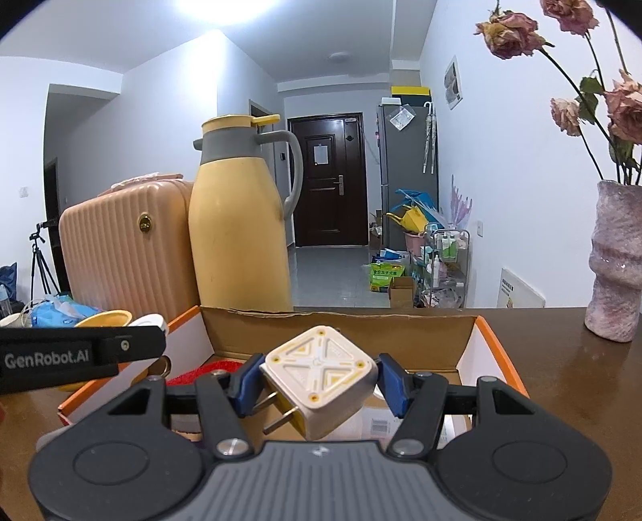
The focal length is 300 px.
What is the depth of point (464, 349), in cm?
29.1
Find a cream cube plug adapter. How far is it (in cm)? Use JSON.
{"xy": [319, 377], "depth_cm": 11.6}
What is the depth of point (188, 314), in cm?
32.6
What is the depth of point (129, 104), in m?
2.294
